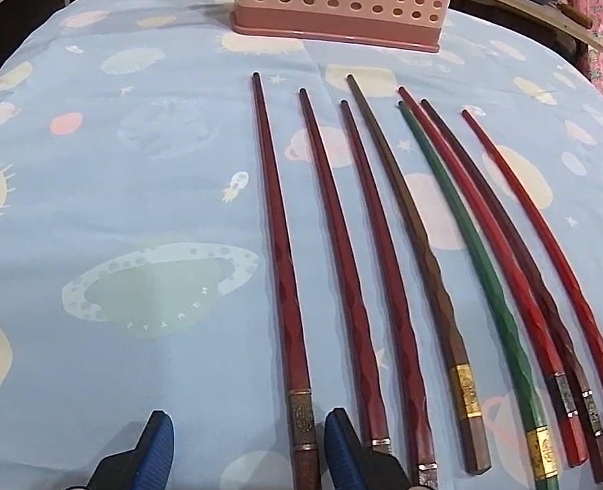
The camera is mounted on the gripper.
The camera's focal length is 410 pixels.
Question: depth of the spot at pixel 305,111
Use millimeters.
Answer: 227 mm

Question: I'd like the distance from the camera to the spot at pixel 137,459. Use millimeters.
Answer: 81 mm

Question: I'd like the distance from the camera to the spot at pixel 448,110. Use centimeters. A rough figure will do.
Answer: 26 cm

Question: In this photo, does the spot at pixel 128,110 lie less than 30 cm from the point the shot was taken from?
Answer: yes

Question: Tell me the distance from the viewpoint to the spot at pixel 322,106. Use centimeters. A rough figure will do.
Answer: 23 cm

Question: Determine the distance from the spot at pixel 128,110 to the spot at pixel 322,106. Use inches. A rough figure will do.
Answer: 4 in

